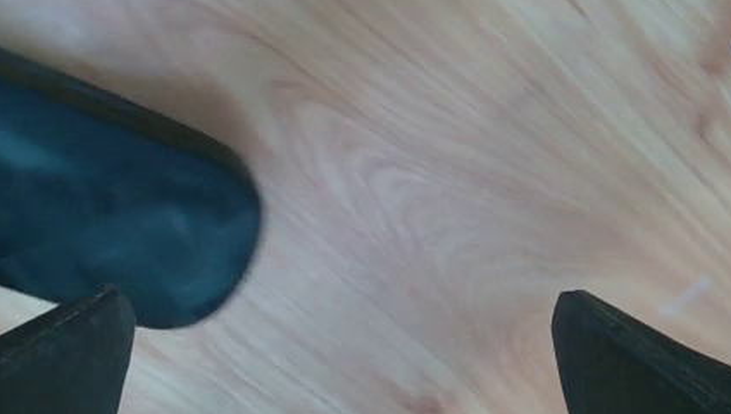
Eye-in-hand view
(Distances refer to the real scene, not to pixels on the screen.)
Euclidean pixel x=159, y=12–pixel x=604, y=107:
146 millimetres.
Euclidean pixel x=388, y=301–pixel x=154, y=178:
99 millimetres.
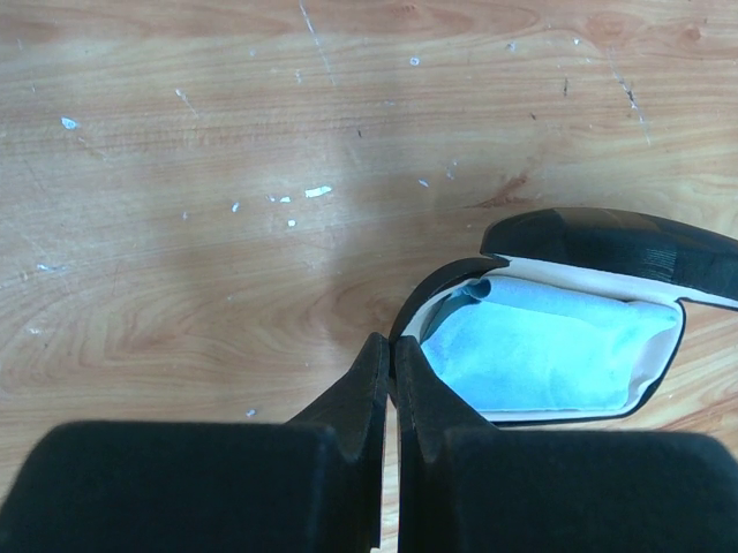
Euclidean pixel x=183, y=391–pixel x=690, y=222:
232 millimetres.
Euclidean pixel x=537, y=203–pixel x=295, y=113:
101 millimetres.
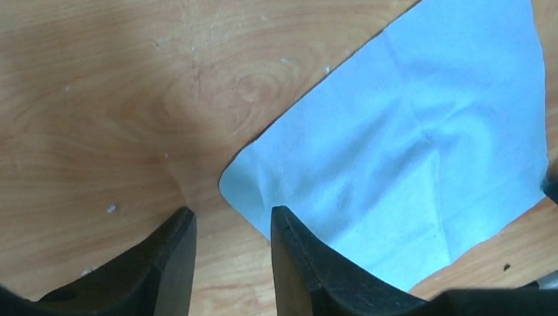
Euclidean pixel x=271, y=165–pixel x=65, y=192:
68 millimetres.
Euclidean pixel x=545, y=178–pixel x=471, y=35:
104 millimetres.
